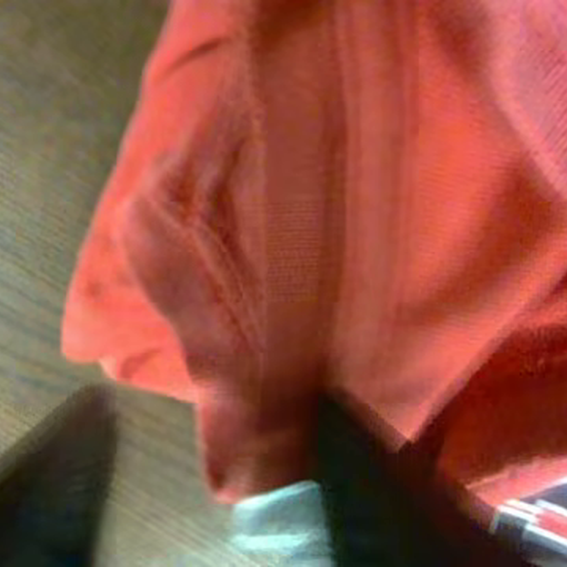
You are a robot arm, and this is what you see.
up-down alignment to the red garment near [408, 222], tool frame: up 41 millimeters
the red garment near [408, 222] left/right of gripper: right
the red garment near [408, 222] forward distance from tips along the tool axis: 22 millimeters
